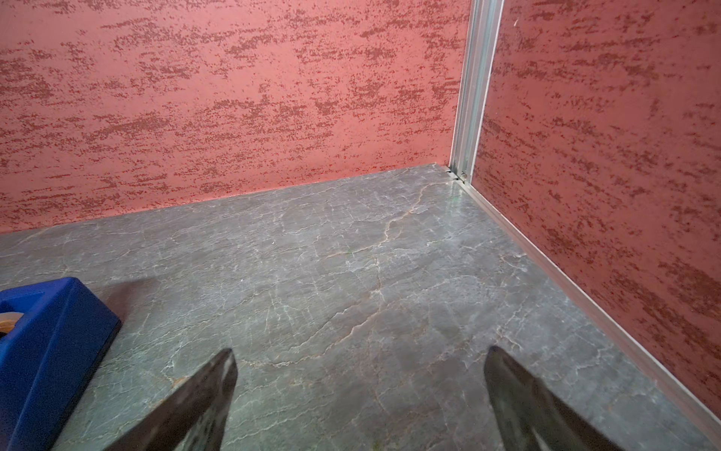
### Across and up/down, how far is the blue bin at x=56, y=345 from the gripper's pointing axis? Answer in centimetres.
23.5 centimetres left, 8.0 centimetres down

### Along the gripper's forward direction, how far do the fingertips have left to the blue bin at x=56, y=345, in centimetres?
7.2 centimetres

